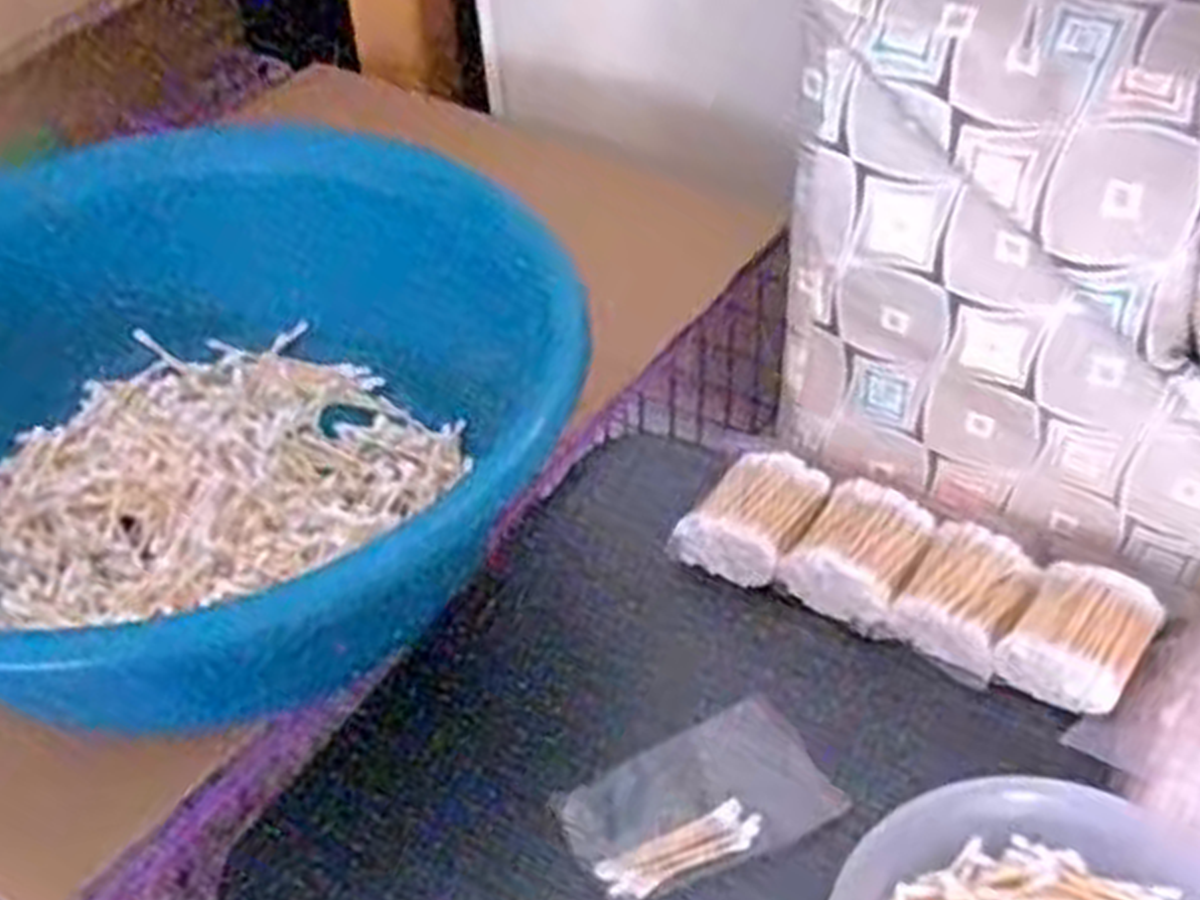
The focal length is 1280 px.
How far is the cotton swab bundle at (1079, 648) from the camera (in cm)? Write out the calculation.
Endpoints: (1116, 571), (1040, 702)
Physical span ≈ 7.5 cm
Apparent span = √((1116 - 1040)² + (702 - 571)²) = 151 px
Depth = focal length · physical span / apparent span = 1280 · 7.5 / 151 = 63.6 cm
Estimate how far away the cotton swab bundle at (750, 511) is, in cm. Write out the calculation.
Endpoints: (790, 453), (709, 575)
Physical span ≈ 8.1 cm
Apparent span = √((790 - 709)² + (575 - 453)²) = 146 px
Depth = focal length · physical span / apparent span = 1280 · 8.1 / 146 = 71.0 cm
